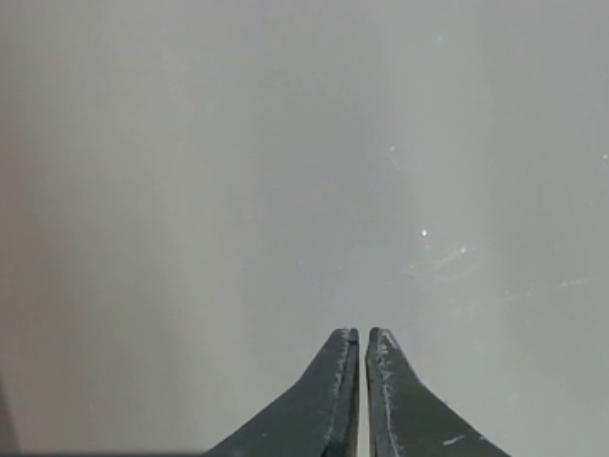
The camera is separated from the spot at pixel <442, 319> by 32.2 centimeters.
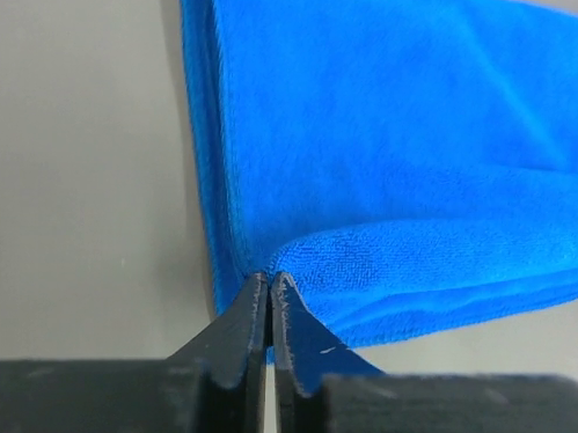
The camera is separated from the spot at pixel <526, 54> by 25.8 centimeters.
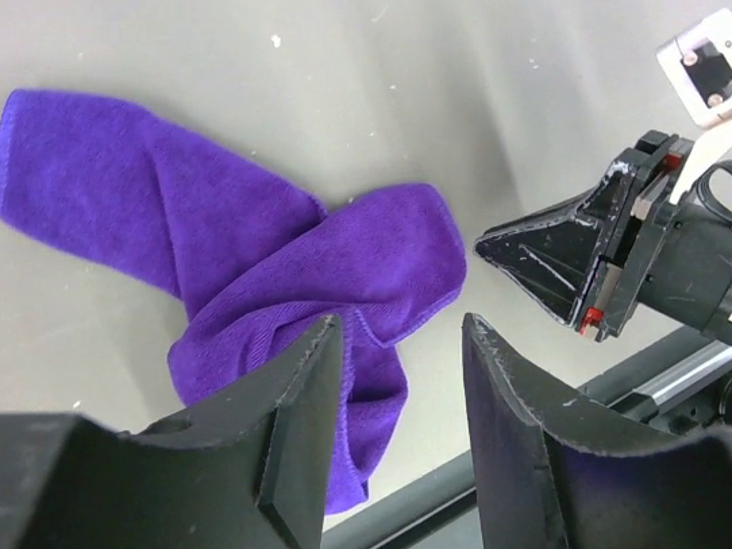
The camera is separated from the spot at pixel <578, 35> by 37.8 centimeters.
